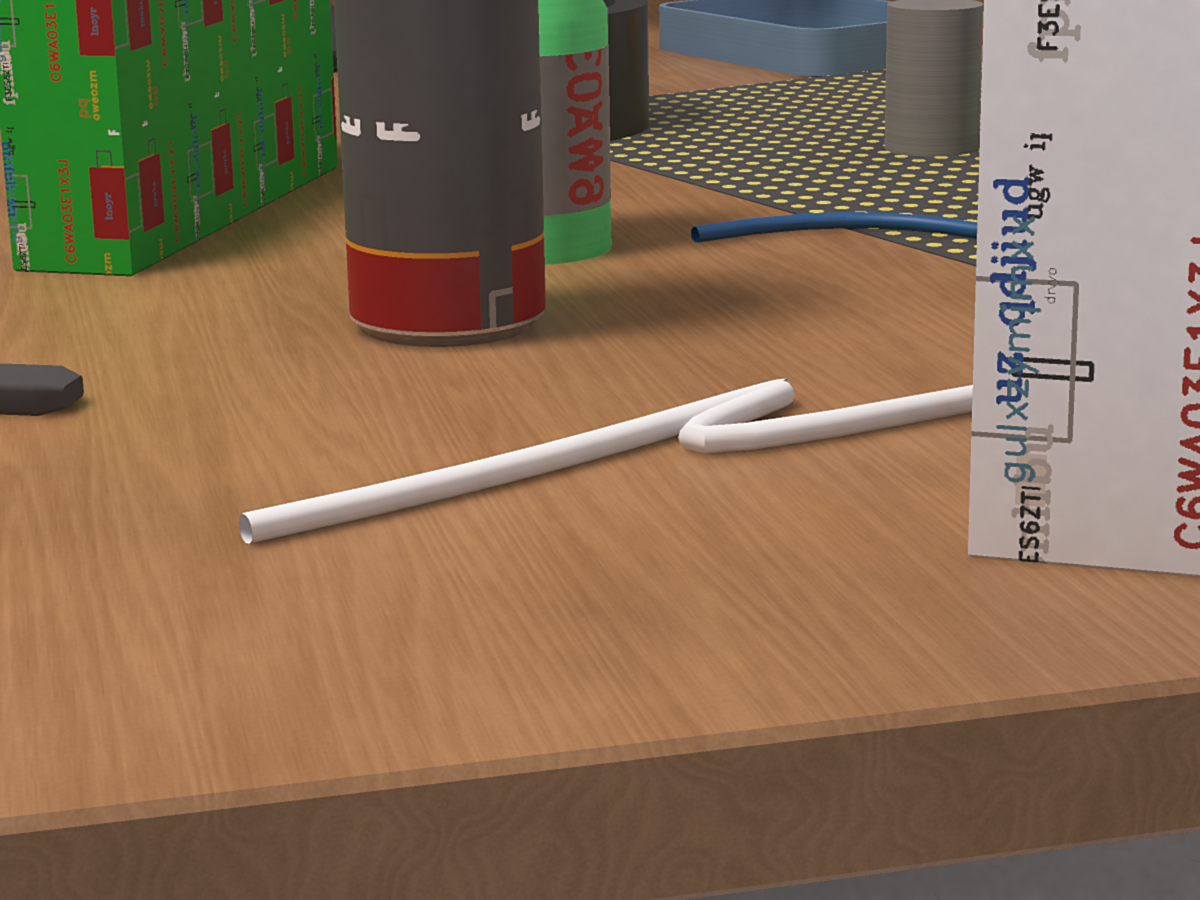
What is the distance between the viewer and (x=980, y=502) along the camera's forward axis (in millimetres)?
475

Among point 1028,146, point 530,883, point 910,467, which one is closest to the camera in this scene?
point 530,883

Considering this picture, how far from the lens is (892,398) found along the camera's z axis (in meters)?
0.587

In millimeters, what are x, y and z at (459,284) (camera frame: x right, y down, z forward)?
(-36, -43, 632)

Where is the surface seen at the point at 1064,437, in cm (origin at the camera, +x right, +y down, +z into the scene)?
(8.9, -0.2, 46.6)

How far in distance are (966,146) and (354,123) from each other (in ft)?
1.066

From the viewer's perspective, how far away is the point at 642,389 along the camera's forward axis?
0.598 m

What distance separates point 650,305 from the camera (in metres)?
0.680

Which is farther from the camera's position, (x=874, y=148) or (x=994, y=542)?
(x=874, y=148)

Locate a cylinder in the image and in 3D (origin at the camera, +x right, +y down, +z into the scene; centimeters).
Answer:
(933, 77), at (12.0, -13.4, 87.6)

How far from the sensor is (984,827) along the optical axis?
41.6 centimetres

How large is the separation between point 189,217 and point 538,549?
311mm

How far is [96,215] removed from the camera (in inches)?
28.38

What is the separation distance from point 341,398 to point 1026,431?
0.634ft

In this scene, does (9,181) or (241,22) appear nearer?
(9,181)

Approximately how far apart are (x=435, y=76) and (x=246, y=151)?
0.201 metres

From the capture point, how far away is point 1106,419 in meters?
0.462

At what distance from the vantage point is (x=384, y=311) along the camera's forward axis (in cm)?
63.8
